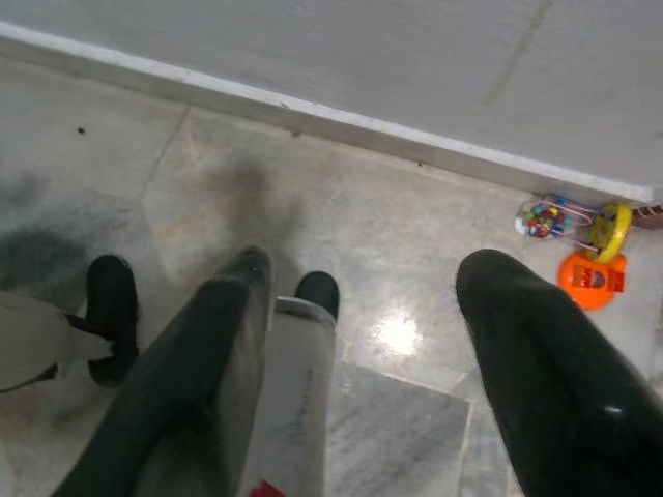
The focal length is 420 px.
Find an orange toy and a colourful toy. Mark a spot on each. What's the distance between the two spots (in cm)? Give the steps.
Orange toy: at (593, 284), depth ≈ 61.6 cm
Colourful toy: at (555, 216), depth ≈ 63.4 cm
Difference across the image ≈ 11.0 cm
Depth difference = 63.4 - 61.6 = 1.8 cm
Distance = √(difference across the image² + depth difference²) = √(11.0² + 1.8²) = 11.1 cm
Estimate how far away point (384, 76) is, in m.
0.46
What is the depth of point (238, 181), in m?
0.66
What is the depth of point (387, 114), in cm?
54.6
